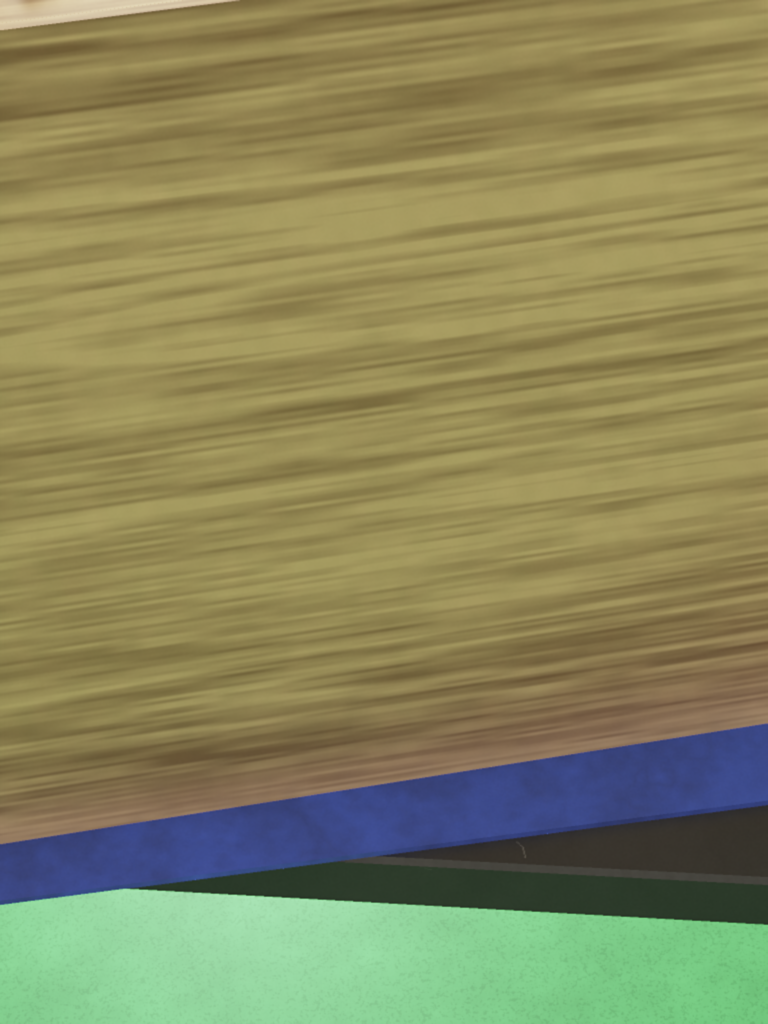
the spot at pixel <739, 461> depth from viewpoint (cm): 71.9
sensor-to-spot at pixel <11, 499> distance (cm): 67.9
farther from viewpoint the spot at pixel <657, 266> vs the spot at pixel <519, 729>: spot at pixel <519, 729>
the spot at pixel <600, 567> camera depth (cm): 74.2
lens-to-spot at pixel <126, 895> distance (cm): 161.0
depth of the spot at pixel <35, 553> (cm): 69.6
